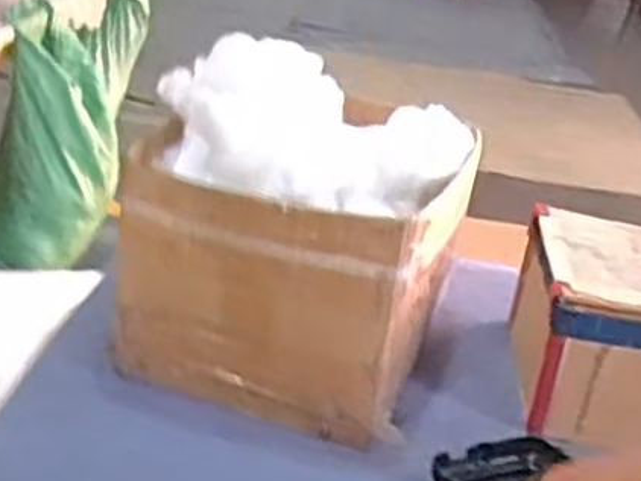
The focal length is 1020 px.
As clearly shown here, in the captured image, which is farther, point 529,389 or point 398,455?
point 529,389

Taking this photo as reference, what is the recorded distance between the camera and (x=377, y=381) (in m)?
0.793

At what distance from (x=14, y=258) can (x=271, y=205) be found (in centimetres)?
167.4

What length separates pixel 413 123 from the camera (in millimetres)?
865

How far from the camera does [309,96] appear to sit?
887mm

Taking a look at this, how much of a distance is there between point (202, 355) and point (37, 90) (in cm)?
147.7

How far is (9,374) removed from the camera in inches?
64.86

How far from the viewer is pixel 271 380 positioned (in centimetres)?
81.2

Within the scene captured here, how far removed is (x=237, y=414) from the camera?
83.1 centimetres

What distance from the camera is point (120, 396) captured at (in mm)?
842

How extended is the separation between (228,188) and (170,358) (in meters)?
0.151

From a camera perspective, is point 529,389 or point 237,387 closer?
point 237,387

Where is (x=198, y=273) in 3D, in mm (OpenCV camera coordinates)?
(-96, 26, 795)

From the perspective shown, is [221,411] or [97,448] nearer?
[97,448]

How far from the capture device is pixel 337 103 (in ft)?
2.947

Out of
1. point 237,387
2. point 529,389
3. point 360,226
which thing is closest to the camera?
point 360,226

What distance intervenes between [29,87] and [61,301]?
0.520 m

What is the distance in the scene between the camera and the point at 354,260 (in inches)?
29.42

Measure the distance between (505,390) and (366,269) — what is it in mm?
264

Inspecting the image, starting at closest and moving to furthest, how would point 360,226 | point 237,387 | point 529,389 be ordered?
point 360,226 < point 237,387 < point 529,389

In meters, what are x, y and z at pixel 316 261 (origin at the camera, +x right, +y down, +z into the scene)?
(-0.003, 0.016, 0.753)

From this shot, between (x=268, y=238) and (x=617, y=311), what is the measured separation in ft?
0.951

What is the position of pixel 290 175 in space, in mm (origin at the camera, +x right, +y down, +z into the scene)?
(-24, -52, 809)
